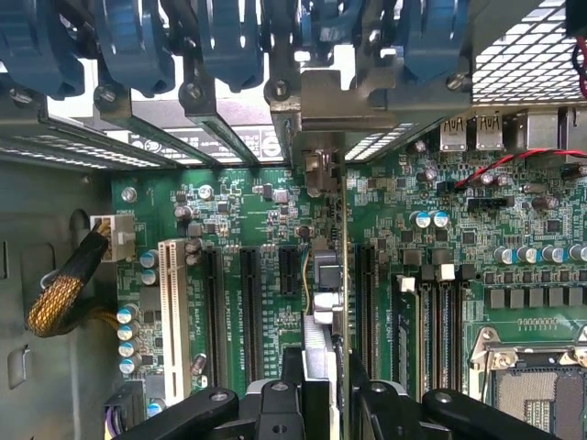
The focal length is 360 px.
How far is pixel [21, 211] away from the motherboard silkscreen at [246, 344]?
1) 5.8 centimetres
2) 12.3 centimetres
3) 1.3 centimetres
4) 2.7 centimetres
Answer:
2)
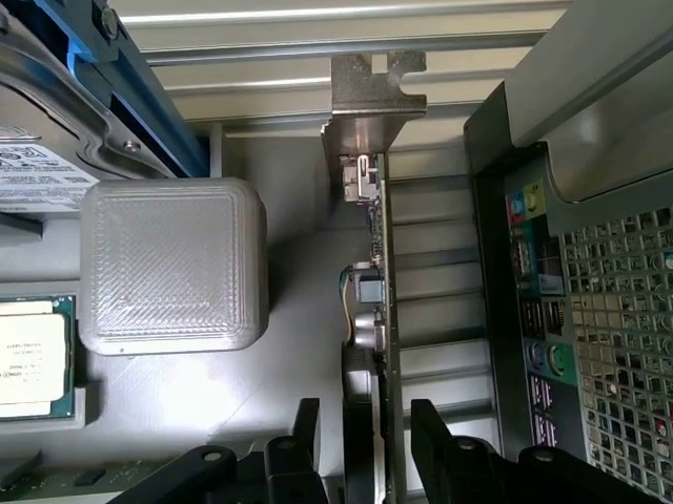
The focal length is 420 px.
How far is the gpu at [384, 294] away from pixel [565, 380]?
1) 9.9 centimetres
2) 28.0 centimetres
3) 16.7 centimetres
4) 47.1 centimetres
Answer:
1)
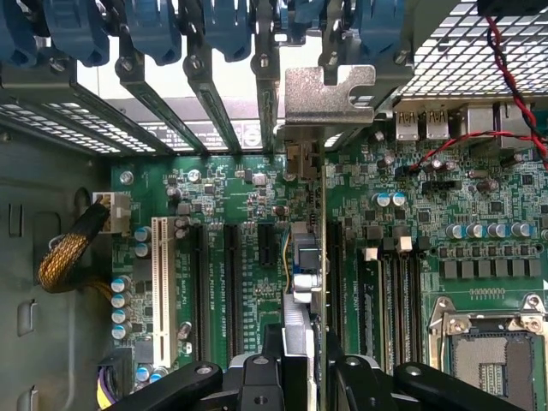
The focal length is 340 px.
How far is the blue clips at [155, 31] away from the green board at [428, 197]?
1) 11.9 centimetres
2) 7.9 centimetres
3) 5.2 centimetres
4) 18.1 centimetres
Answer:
4)
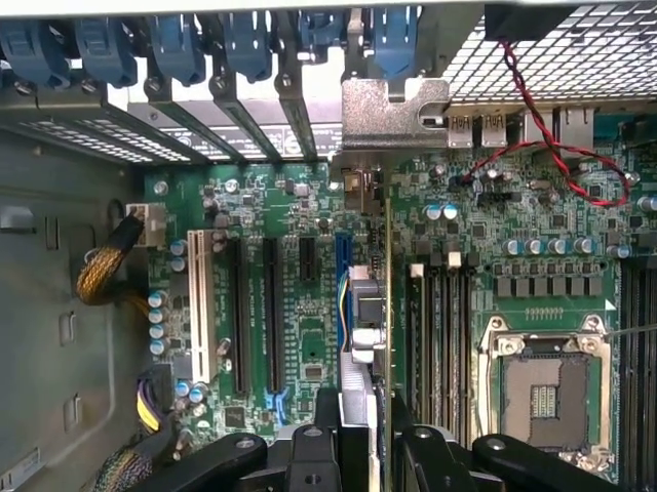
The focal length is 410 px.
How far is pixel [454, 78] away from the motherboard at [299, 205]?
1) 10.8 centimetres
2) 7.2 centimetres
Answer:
1)
